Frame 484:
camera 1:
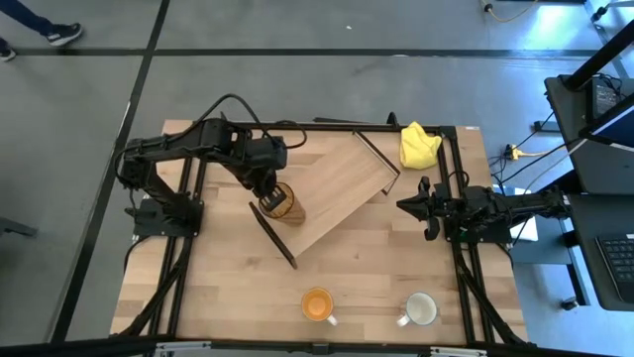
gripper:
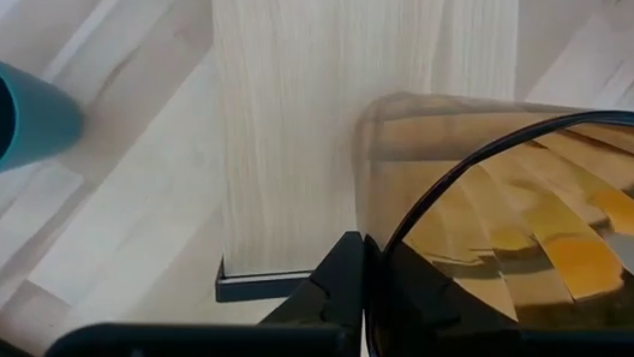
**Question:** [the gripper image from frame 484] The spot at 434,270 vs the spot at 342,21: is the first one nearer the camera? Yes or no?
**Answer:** yes

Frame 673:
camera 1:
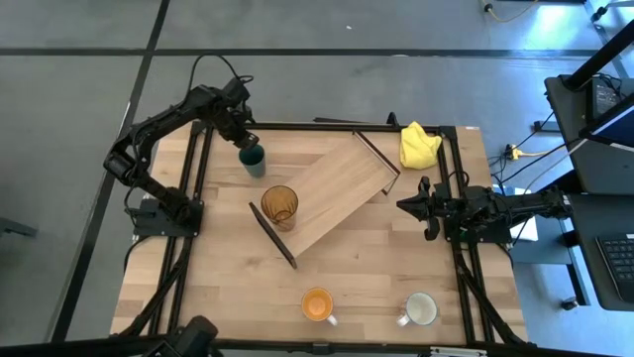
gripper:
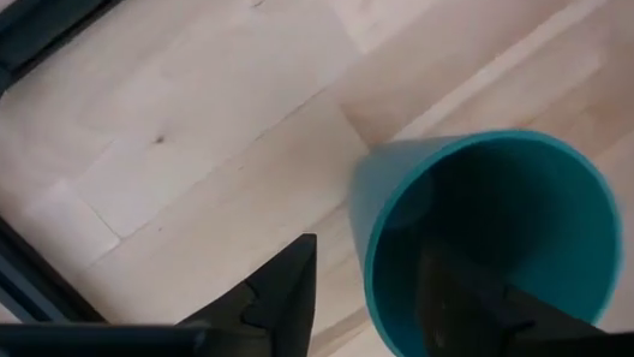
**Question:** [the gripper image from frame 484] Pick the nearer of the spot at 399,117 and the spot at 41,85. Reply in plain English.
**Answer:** Looking at the spot at 399,117 and the spot at 41,85, what sits nearer the lens is the spot at 399,117.

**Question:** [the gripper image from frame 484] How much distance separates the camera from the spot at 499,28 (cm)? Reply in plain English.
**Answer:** The estimated depth of the spot at 499,28 from the camera is 26.0 cm.

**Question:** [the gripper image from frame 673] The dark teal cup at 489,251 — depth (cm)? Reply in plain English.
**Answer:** The camera is separated from the dark teal cup at 489,251 by 17.7 cm.

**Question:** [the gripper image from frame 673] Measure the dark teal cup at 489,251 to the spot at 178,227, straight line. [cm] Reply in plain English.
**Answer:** The direct distance between the dark teal cup at 489,251 and the spot at 178,227 works out to 17.3 cm.

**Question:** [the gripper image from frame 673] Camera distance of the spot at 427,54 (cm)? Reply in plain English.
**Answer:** Seen from the camera, the spot at 427,54 lies at a depth of 22.7 cm.

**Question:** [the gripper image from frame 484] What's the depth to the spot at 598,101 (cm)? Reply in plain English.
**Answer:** The spot at 598,101 sits 43.6 cm from the camera.

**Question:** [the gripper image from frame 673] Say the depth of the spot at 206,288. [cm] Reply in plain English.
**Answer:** Relative to the camera, the spot at 206,288 sits at a depth of 24.3 cm.

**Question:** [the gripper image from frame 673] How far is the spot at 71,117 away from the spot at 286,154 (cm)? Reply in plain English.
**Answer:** The spot at 71,117 and the spot at 286,154 sit about 12.1 cm from each other.

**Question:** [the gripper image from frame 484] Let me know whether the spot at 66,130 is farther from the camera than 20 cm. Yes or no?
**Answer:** yes

